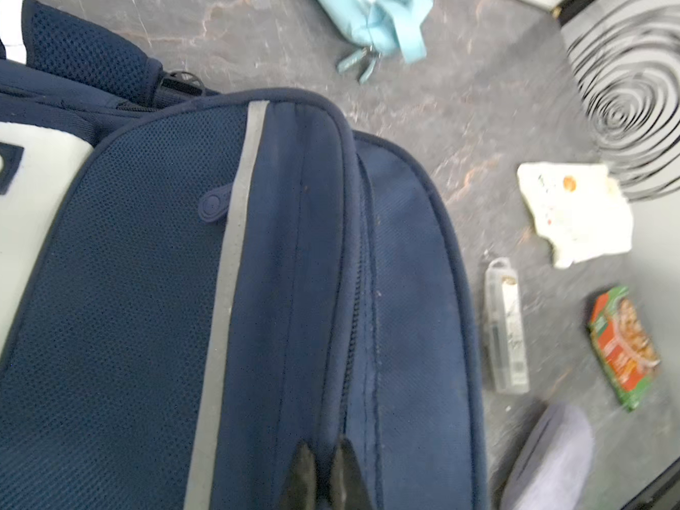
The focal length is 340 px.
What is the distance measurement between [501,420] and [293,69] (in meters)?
0.413

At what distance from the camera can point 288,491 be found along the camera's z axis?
0.233ft

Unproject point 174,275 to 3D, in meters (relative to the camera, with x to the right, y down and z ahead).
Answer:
(-0.082, 0.010, 0.165)

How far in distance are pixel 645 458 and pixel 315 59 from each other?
0.649 metres

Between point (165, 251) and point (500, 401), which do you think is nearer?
point (165, 251)

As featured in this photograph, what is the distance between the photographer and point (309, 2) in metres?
0.380

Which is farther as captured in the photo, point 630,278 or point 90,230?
point 630,278

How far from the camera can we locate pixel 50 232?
172mm

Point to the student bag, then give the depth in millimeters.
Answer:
[135,320], 160 millimeters

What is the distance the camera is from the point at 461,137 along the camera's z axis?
448 mm

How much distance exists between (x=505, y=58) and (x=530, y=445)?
502mm

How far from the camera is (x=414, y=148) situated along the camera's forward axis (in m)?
0.405

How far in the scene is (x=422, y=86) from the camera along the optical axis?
1.426 feet

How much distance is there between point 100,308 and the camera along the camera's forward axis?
6.33 inches

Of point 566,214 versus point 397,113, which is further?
point 566,214

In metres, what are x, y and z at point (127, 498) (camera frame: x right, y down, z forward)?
(-0.087, 0.093, 0.134)

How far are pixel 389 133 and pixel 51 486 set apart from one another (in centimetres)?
38.0

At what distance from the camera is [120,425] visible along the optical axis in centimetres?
14.5
